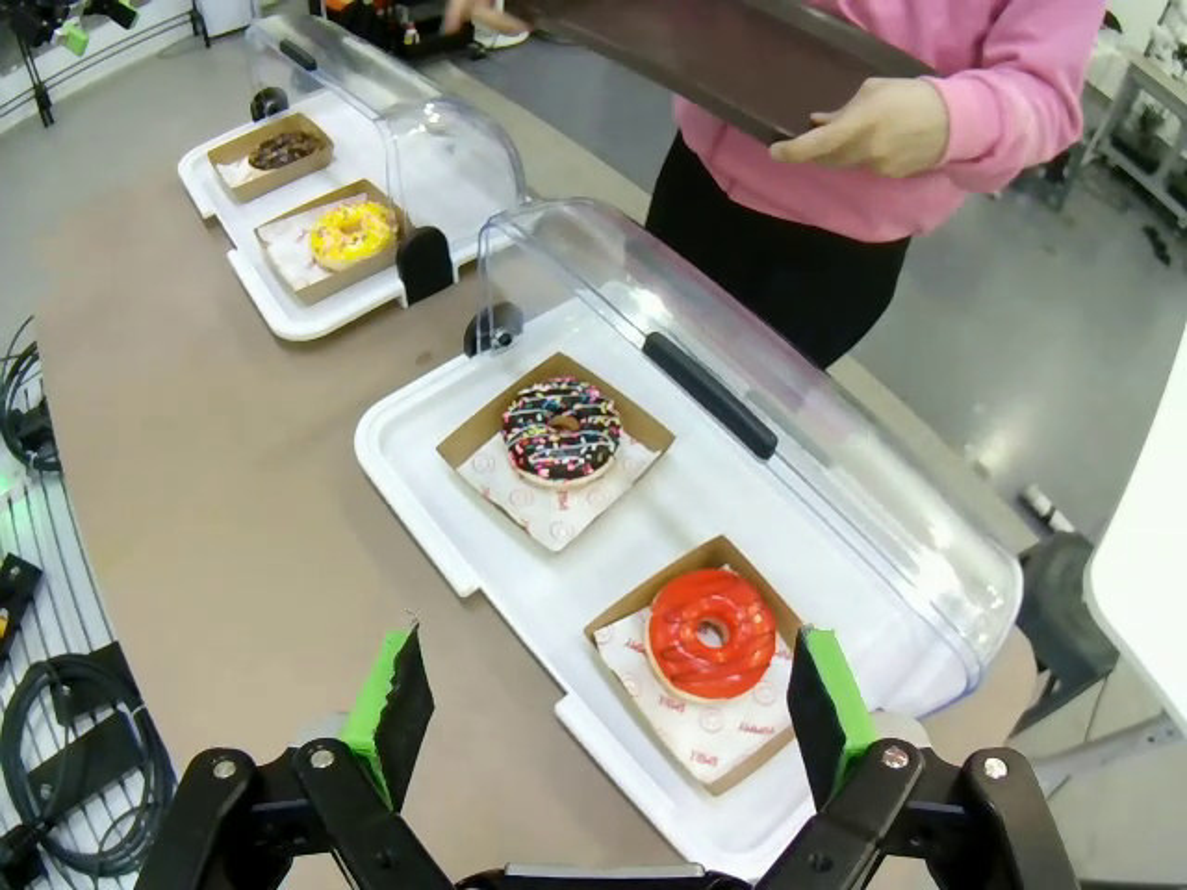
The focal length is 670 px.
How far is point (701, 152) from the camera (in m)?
0.767
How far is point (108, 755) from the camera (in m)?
0.480
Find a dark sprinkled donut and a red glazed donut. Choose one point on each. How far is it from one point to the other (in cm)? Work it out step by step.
Dark sprinkled donut: at (562, 427), depth ≈ 53.1 cm
Red glazed donut: at (714, 597), depth ≈ 45.1 cm
Offset in the image plane ≈ 16.2 cm
Depth offset = 53.1 - 45.1 = 8.0 cm
Total distance = sqrt(offset in the image plane^2 + depth offset^2) = sqrt(16.2^2 + 8.0^2) = 18.1 cm
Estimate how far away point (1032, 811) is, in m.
0.069
